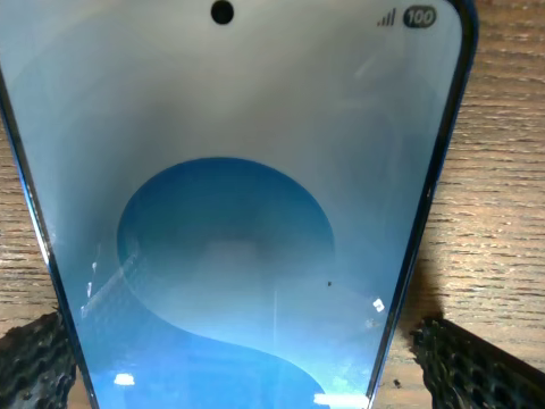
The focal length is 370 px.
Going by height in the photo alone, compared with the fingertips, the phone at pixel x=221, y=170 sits higher.
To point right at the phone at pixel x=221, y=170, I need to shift 0.5 centimetres to the left and 4.8 centimetres up.
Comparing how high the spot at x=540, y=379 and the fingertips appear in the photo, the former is lower.
